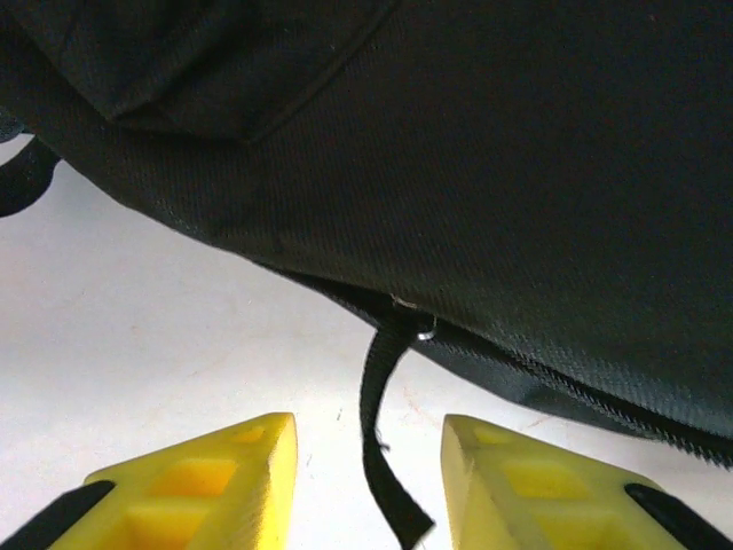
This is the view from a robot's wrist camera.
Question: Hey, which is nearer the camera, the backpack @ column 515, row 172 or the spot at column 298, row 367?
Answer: The backpack @ column 515, row 172

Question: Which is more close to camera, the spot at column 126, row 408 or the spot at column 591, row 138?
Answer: The spot at column 591, row 138

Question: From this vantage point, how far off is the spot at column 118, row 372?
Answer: 272 millimetres

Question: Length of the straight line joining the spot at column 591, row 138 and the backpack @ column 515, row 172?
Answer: 25 millimetres

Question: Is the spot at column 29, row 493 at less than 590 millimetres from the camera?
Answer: Yes

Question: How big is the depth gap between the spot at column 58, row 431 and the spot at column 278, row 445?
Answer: 212 millimetres

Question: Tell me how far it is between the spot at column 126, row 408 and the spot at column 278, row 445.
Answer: 239 millimetres

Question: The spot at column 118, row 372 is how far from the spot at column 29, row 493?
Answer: 125 millimetres

